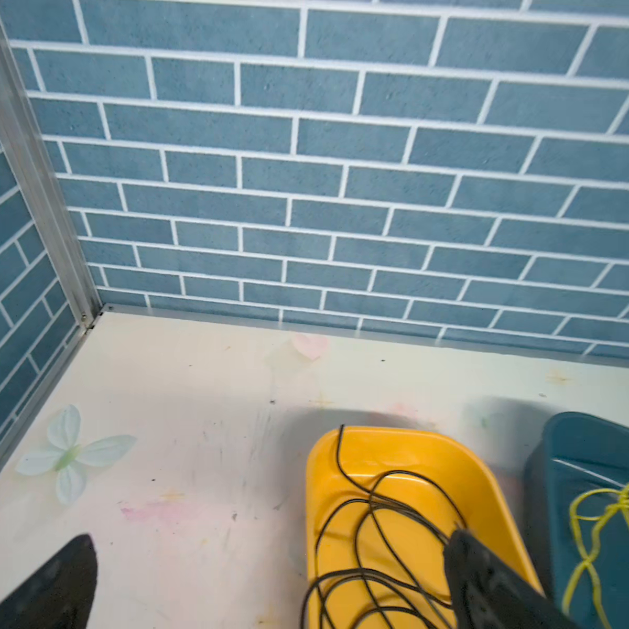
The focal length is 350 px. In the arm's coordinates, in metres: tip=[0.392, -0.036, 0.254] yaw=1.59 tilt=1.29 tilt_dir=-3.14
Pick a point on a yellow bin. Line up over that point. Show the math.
Yellow bin: pixel (377, 451)
Going straight down, the gripper lands: below the image
Gap right in the image ≈ 0.124 m
Gap up in the image ≈ 0.154 m
Image right, in the arm's axes = (cos(yaw), sin(yaw)) = (cos(1.59), sin(1.59)) = (-0.019, 1.000)
Image up, in the arm's axes = (-sin(yaw), cos(yaw)) = (-1.000, -0.019)
Move = gap right × image right + gap up × image up = 0.124 × (-0.019, 1.000) + 0.154 × (-1.000, -0.019) = (-0.156, 0.121) m
Target = tip + move = (0.392, -0.036) + (-0.156, 0.121) = (0.236, 0.085) m
Length of the move = √((-0.156)² + 0.121²) = 0.197 m
Lined up before moving (within 0.02 m)? 0.197 ≥ 0.02, so no
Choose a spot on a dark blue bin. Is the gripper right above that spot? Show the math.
Dark blue bin: pixel (590, 453)
Going straight down, the gripper lands: below the image
Gap right in the image ≈ 0.357 m
Gap up in the image ≈ 0.162 m
Image right, in the arm's axes = (cos(yaw), sin(yaw)) = (cos(1.59), sin(1.59)) = (-0.019, 1.000)
Image up, in the arm's axes = (-sin(yaw), cos(yaw)) = (-1.000, -0.019)
Move = gap right × image right + gap up × image up = 0.357 × (-0.019, 1.000) + 0.162 × (-1.000, -0.019) = (-0.169, 0.354) m
Target = tip + move = (0.392, -0.036) + (-0.169, 0.354) = (0.223, 0.318) m
Length of the move = √((-0.169)² + 0.354²) = 0.392 m
Lined up (within 0.02 m)? 0.392 ≥ 0.02, so no
